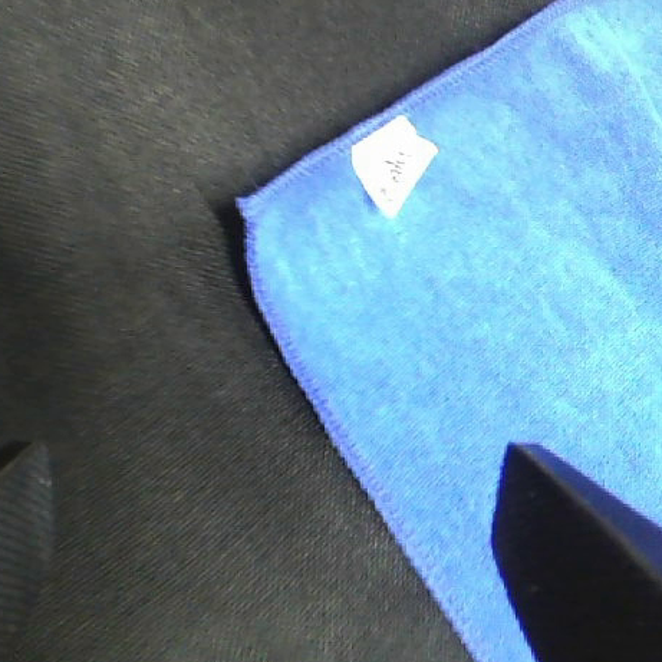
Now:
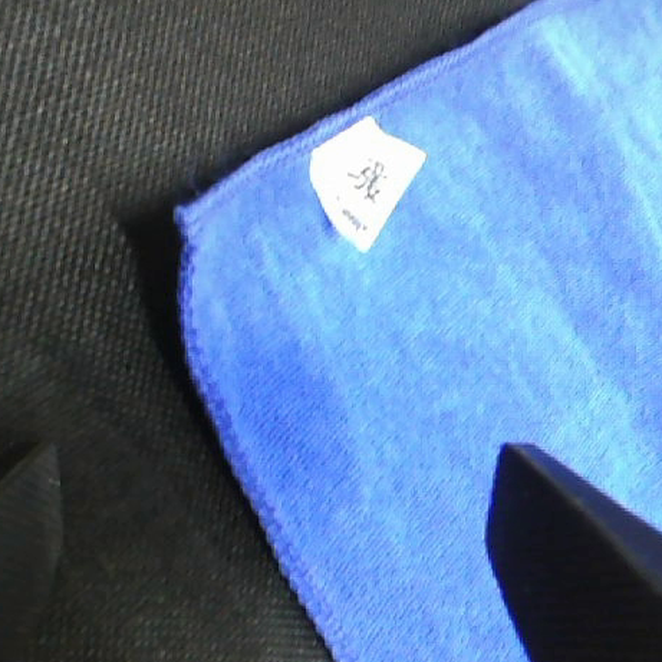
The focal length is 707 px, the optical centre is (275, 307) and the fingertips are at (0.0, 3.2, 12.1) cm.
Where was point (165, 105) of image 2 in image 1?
[244, 128]
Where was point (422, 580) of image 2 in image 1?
[453, 463]
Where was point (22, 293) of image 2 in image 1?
[153, 260]
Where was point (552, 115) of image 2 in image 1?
[578, 93]
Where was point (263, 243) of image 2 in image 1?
[317, 217]
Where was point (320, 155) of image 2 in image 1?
[359, 150]
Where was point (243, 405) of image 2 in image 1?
[302, 330]
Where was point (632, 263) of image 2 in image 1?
out of view
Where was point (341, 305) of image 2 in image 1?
[381, 259]
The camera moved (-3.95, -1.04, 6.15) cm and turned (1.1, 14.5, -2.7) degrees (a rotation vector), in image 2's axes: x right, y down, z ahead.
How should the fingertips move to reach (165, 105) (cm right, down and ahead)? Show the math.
Match in image 1: (244, 128)
Lens distortion: small
Corrected for the turn = (244, 128) rotated by (-1.1, -14.5, 2.7) degrees = (68, 129)
Disparity in x = 68 - 165 = -97 px
Pixels from centre = 68 - 275 = -207 px
Depth = (focal length * move right - pixels from centre * move ahead) / disparity = (707 * (-3.95) - (-207) * 6.15) / (-97) = (-2792.65 - (-1273.05)) / (-97) = -1519.6 / (-97) = 15.7 cm
Right of the camera = (x - centre x) * depth / focal length = (165 - 275) * 15.7 / 707 = -2.4 cm
Down from the camera = (y - centre y) * depth / focal length = (105 - 307) * 15.7 / 707 = -4.5 cm
Offset = (right, down, depth) - fingertips = (-2.4, -4.5, 15.7) - (0.0, 3.2, 12.1) = (-2.4, -7.7, 3.6) cm
Would the fingertips close on that exact spot? no
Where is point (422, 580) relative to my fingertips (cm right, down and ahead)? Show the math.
Match in image 1: (453, 463)
Lens distortion: small
Corrected for the turn = (453, 463) rotated by (-1.1, -14.5, 2.7) degrees = (263, 476)
Disparity in x = 263 - 422 = -159 px
Pixels from centre = 263 - 275 = -12 px
Depth = (focal length * move right - pixels from centre * move ahead) / disparity = (707 * (-3.95) - (-12) * 6.15) / (-159) = (-2792.65 - (-73.8)) / (-159) = -2718.85 / (-159) = 17.1 cm
Right of the camera = (x - centre x) * depth / focal length = (422 - 275) * 17.1 / 707 = 3.6 cm
Down from the camera = (y - centre y) * depth / focal length = (580 - 307) * 17.1 / 707 = 6.6 cm
Offset = (right, down, depth) - fingertips = (3.6, 6.6, 17.1) - (0.0, 3.2, 12.1) = (3.6, 3.4, 5.0) cm
Would the fingertips close on that exact spot? no
